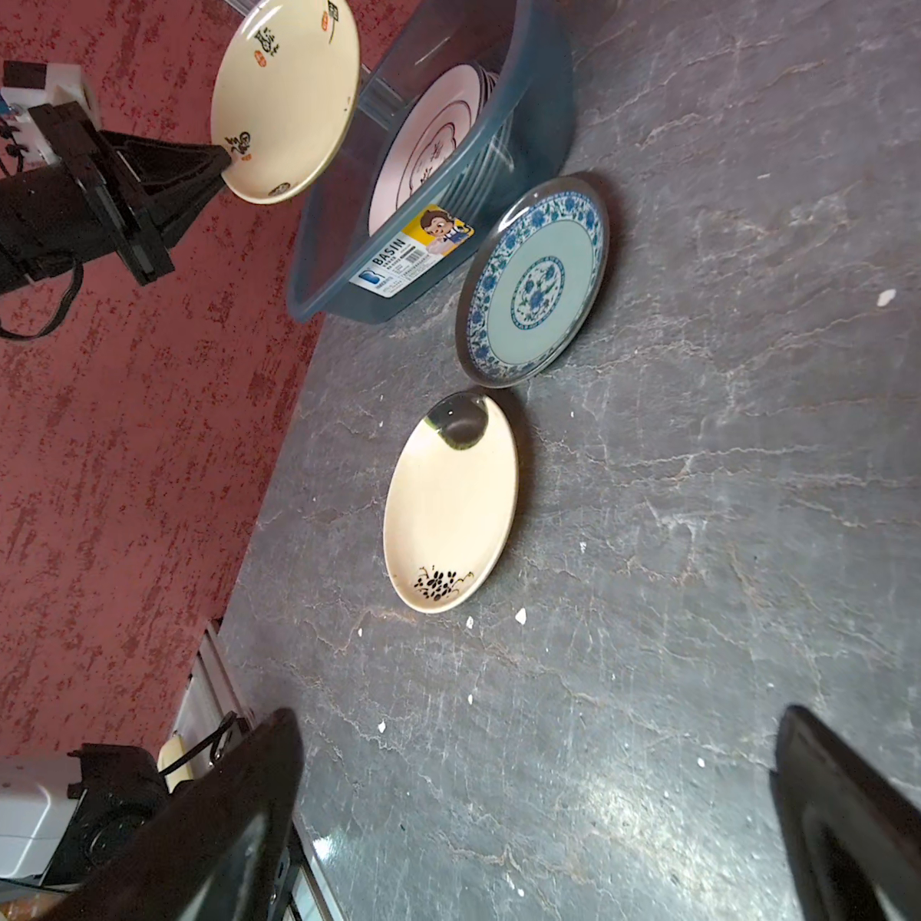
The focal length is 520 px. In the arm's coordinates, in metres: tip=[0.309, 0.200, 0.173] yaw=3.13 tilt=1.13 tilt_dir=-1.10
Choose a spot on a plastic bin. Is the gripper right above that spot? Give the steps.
Plastic bin: at (510, 155)
Spot straight below the gripper: (817, 727)
Gap right in the picture ≈ -0.107 m
Gap up in the picture ≈ 0.350 m
Picture right, in the arm's axes = (cos(yaw), sin(yaw)) = (cos(3.13), sin(3.13)) = (-1.000, 0.012)
Picture up, in the arm's axes = (-sin(yaw), cos(yaw)) = (-0.012, -1.000)
Move = gap right × picture right + gap up × picture up = -0.107 × (-1.000, 0.012) + 0.350 × (-0.012, -1.000) = (0.103, -0.351) m
New position = tip + move = (0.309, 0.200) + (0.103, -0.351) = (0.412, -0.151) m
Distance to move = √(0.103² + (-0.351)²) = 0.366 m
Lined up (within 0.02 m)? 0.366 ≥ 0.02, so no
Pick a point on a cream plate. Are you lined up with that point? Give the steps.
Cream plate: at (453, 487)
Spot straight below the gripper: (817, 727)
Gap right in the picture ≈ -0.218 m
Gap up in the picture ≈ 0.152 m
Picture right, in the arm's axes = (cos(yaw), sin(yaw)) = (cos(3.13), sin(3.13)) = (-1.000, 0.012)
Picture up, in the arm's axes = (-sin(yaw), cos(yaw)) = (-0.012, -1.000)
Move = gap right × picture right + gap up × picture up = -0.218 × (-1.000, 0.012) + 0.152 × (-0.012, -1.000) = (0.216, -0.155) m
New position = tip + move = (0.309, 0.200) + (0.216, -0.155) = (0.525, 0.045) m
Distance to move = √(0.216² + (-0.155)²) = 0.266 m
Lined up (within 0.02 m)? 0.266 ≥ 0.02, so no
